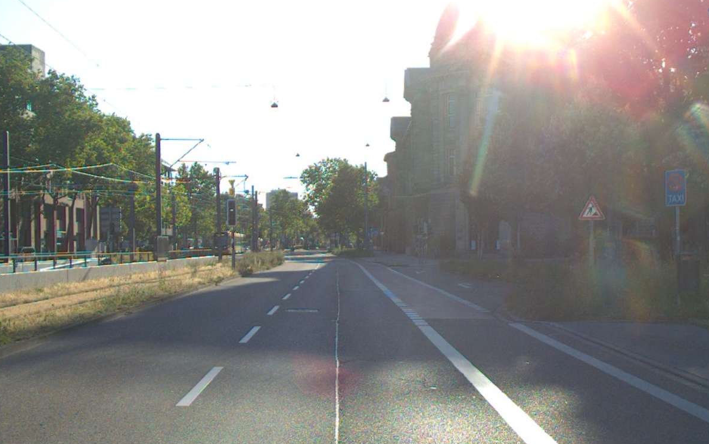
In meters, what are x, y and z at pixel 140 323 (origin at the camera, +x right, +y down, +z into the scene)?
(-4.02, 1.83, 18.30)

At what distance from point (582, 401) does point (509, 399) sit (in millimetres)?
726

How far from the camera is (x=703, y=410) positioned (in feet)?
29.3

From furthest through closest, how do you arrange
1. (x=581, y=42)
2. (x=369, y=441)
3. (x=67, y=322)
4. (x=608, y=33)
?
1. (x=581, y=42)
2. (x=608, y=33)
3. (x=67, y=322)
4. (x=369, y=441)

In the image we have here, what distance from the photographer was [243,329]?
1739cm

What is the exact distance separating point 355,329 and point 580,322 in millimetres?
4230

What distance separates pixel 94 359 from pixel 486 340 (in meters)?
6.14

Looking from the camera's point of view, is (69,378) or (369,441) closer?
(369,441)

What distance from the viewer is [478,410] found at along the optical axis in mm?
8995

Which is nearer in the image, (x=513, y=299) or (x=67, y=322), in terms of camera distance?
(x=67, y=322)

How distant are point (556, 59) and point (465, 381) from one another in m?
41.5

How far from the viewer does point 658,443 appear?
295 inches

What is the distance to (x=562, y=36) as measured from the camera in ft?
165

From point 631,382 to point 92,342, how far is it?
837 centimetres

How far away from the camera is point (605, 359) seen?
12839 millimetres

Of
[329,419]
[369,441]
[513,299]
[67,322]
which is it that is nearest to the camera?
[369,441]

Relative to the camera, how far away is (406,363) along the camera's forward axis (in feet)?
40.9

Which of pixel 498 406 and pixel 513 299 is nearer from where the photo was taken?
pixel 498 406

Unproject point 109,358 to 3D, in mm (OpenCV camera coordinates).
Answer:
(-3246, 1730, 12854)

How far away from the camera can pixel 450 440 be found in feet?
24.7

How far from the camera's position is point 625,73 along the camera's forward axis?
148ft

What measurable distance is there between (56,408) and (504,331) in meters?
9.75

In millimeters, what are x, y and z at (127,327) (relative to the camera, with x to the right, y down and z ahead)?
(-4125, 1832, 17616)
